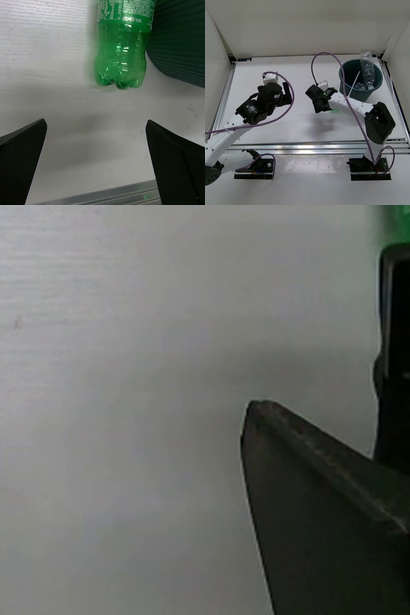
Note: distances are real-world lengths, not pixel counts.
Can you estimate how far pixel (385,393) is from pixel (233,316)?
15.0 centimetres
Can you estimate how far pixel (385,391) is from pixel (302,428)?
18.9 centimetres
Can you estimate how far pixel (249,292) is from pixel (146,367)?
7.6 centimetres
